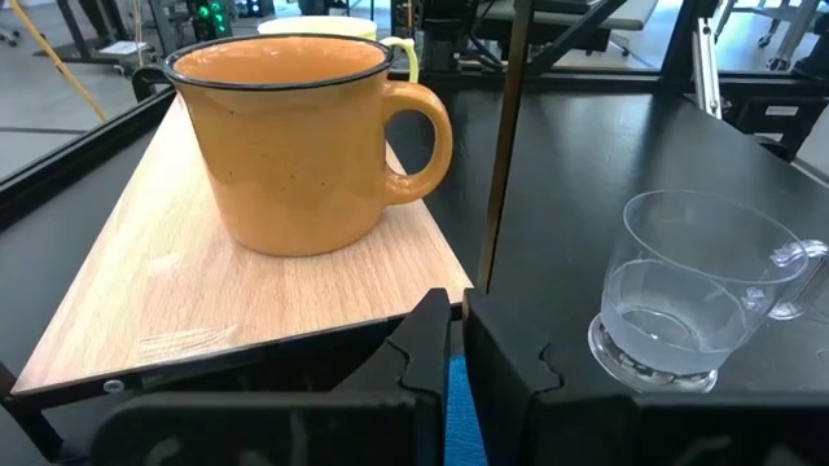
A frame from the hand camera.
[INFO] the orange mug - width (millimeters): 119
